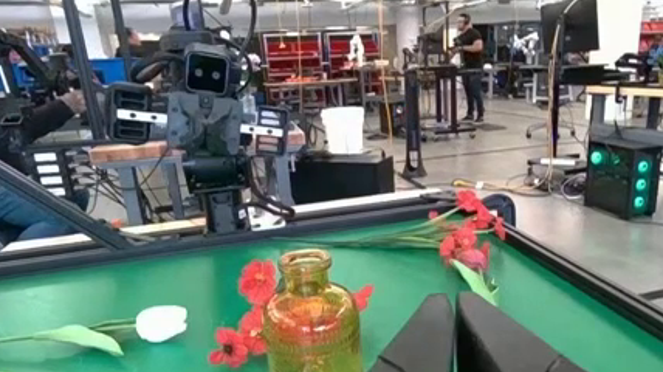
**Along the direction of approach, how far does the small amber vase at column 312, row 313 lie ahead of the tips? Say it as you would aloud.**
seventeen centimetres

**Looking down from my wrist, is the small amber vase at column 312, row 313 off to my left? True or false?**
true

